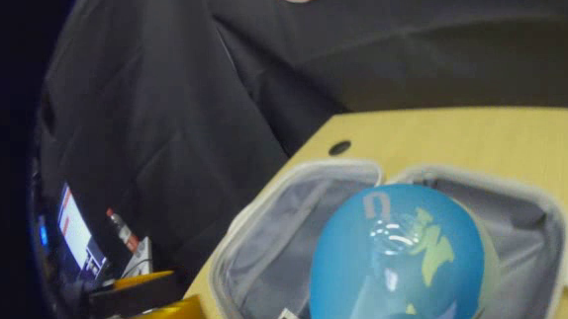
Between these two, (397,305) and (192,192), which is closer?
(397,305)

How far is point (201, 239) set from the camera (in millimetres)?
924

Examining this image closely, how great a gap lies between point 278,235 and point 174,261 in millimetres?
775

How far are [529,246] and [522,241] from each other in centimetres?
1.0

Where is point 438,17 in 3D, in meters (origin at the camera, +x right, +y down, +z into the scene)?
(0.200, -0.245, 0.370)

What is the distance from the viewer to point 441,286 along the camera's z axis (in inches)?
2.19

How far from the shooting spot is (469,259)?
0.195 feet

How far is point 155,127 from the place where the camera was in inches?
27.43

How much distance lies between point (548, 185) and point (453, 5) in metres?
0.324

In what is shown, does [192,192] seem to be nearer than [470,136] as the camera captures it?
No

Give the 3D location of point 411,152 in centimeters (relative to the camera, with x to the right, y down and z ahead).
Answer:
(21.6, -1.5, 49.8)

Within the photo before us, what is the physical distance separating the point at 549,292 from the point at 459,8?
43.0 centimetres

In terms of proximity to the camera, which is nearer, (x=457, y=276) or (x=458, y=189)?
(x=457, y=276)

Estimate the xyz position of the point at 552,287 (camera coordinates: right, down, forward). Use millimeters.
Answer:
(188, 110, 144)

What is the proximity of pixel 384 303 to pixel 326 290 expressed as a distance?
0.055 feet

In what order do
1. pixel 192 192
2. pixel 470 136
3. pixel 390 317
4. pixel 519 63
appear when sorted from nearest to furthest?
pixel 390 317 < pixel 519 63 < pixel 470 136 < pixel 192 192

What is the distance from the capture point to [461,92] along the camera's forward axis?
434 millimetres

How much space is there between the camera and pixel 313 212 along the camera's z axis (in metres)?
0.481

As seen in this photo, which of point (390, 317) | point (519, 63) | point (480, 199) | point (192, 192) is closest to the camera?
point (390, 317)

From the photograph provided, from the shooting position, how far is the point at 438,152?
46.0cm

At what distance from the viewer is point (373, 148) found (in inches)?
22.24

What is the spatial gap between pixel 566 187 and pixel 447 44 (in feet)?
0.970

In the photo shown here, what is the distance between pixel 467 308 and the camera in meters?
0.052
